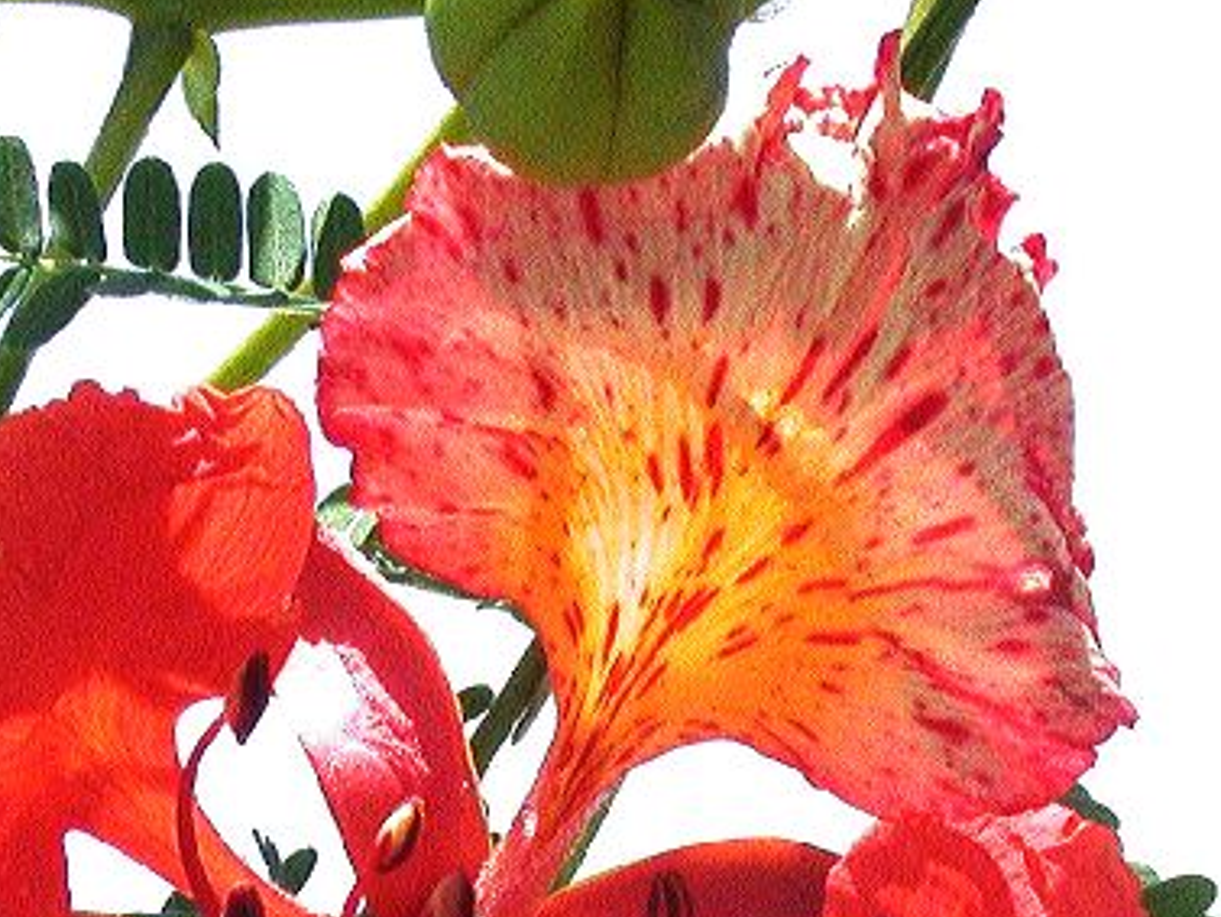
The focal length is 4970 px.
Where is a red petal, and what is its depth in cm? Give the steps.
Position in the image: (743, 461)
Endpoints: (387, 234), (1125, 708)
Size in the image = √((1125 - 387)² + (708 - 234)²) = 877 px
True size ≈ 5.5 cm
Depth = focal length · true size / size in the image = 4970 · 5.5 / 877 = 31.2 cm
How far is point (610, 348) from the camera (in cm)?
31.3
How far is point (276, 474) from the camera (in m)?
0.309
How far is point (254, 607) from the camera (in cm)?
31.3
